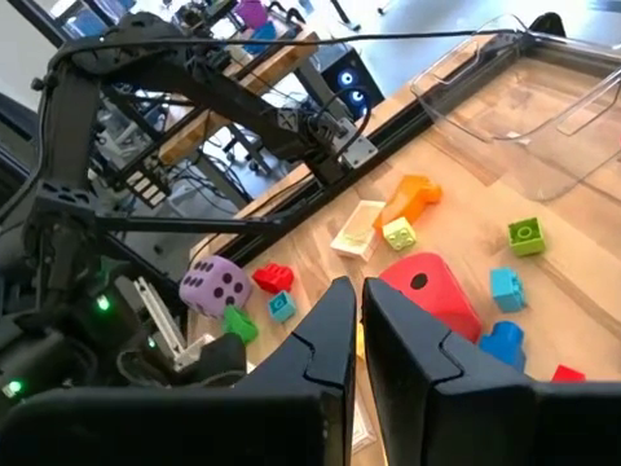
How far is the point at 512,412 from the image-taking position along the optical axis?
0.126ft

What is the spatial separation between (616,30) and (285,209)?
6.932 ft

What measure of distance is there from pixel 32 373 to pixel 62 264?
0.081m

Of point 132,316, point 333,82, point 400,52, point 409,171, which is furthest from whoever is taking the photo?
point 400,52

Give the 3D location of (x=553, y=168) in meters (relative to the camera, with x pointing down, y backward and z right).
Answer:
(-0.068, -0.438, 0.259)

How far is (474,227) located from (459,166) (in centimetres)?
12.4

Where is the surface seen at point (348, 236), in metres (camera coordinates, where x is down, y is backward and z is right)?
(0.004, -0.606, 0.055)

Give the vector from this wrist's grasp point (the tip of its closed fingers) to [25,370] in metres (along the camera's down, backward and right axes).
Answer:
(0.081, -0.199, -0.219)

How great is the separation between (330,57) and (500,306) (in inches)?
85.09

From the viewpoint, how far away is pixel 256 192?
268.8 centimetres

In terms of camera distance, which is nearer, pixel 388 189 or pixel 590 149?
pixel 590 149

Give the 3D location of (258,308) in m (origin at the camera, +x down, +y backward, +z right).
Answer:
(0.117, -0.655, -0.080)

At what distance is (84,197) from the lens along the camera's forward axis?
1.237ft

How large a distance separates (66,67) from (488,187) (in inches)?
19.09

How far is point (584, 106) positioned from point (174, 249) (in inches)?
110.21

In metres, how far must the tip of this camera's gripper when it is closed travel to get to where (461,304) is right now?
0.292

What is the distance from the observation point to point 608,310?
35.3 cm

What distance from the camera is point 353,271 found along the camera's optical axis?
58.1 centimetres

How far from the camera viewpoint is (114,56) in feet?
1.417

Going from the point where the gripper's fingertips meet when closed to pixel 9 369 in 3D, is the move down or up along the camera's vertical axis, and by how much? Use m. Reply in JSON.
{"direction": "down", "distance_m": 0.079}

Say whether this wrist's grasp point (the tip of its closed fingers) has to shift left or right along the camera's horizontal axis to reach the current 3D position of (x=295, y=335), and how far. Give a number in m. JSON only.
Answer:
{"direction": "left", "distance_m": 0.017}

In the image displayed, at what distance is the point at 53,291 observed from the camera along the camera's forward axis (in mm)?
328

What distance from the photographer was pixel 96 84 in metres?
0.417

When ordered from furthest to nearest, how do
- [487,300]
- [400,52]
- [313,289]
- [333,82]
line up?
[400,52], [333,82], [313,289], [487,300]

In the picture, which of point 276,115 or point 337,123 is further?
point 337,123

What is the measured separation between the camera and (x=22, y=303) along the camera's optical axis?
34.2 centimetres

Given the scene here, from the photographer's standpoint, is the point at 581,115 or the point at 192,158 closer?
the point at 581,115
